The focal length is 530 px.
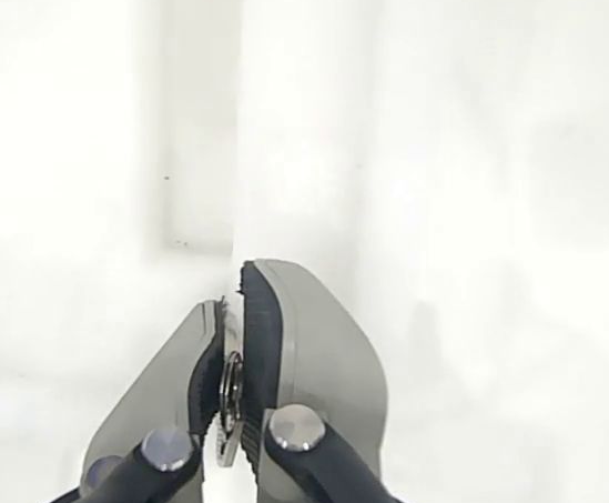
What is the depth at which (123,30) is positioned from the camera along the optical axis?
13.0 cm

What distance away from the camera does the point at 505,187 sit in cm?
16.1

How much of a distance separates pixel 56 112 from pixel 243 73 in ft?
0.166

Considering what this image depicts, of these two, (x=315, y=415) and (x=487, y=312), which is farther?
(x=487, y=312)

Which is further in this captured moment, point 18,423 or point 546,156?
point 18,423

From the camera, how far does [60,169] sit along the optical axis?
14.3 centimetres

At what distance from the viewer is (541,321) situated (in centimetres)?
17.1

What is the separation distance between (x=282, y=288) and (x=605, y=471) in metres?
0.148

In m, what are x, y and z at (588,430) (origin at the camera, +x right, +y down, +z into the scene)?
(0.094, 0.059, 0.178)

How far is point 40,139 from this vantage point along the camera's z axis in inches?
5.51

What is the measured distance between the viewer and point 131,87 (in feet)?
0.441

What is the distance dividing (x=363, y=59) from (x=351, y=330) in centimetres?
7.2

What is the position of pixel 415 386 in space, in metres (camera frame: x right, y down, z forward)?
(0.037, 0.046, 0.179)

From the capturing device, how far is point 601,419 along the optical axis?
0.177 meters

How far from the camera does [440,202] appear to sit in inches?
6.45
